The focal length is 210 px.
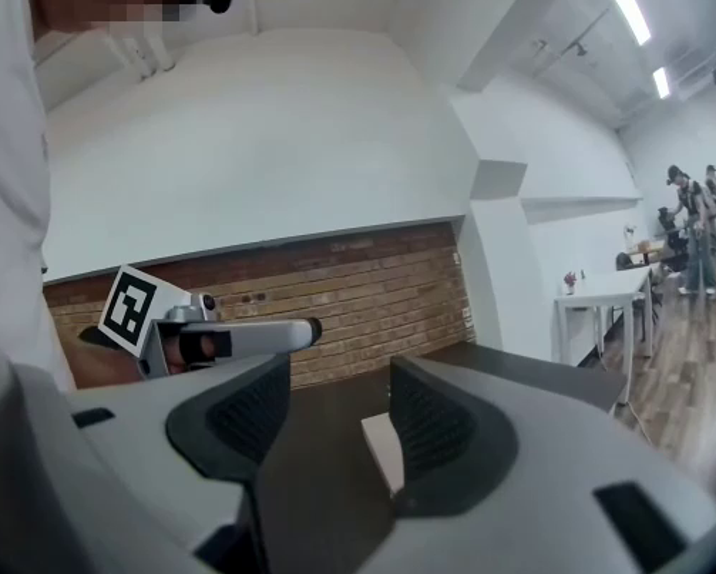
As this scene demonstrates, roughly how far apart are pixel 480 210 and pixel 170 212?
1487mm

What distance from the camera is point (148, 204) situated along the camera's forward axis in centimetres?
68.2

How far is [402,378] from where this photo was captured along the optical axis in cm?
9.2

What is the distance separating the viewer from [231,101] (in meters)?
0.776

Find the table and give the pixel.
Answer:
(319, 494)

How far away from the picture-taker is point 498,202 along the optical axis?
1020mm

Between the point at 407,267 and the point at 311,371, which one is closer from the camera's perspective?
the point at 311,371

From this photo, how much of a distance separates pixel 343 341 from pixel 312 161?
84.3cm

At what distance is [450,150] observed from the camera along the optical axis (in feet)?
3.150

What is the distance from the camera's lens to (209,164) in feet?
2.471

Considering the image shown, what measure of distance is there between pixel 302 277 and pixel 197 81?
136.4cm

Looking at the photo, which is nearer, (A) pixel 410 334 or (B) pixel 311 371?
(B) pixel 311 371

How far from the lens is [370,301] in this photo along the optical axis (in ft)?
3.408

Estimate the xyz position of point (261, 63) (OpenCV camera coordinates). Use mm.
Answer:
(-577, -1349, 816)

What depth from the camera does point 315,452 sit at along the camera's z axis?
51.8 centimetres

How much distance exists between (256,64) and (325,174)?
0.951 metres

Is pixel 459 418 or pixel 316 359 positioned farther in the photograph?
pixel 316 359

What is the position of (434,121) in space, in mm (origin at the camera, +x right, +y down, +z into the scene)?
(456, -913, 977)
